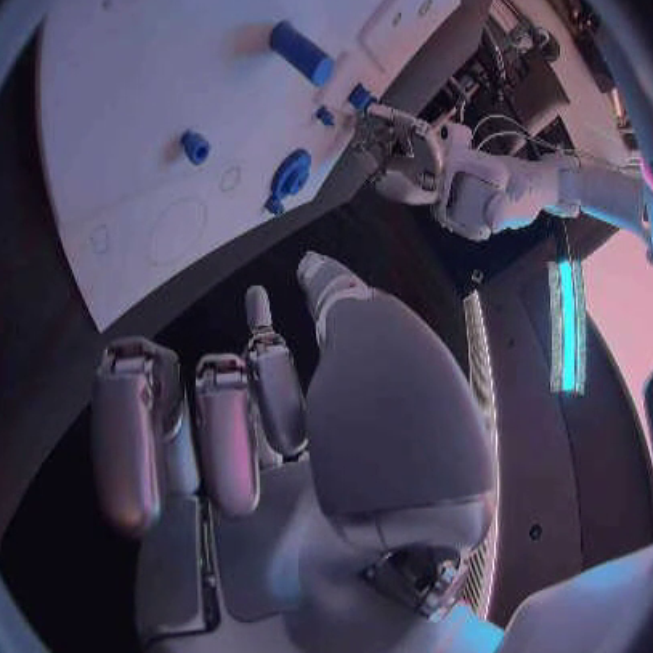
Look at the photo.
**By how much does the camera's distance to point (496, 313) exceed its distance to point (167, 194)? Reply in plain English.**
Subtracting the depth of point (167, 194) from that of point (496, 313) gives 65.6 in.

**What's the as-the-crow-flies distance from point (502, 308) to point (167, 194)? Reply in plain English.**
The actual distance between point (502, 308) and point (167, 194) is close to 97.5 in.

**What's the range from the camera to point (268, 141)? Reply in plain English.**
Point (268, 141) lies at roughly 6.9 in from the camera.

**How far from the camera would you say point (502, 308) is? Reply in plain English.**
The scene depth at point (502, 308) is 68.5 in.

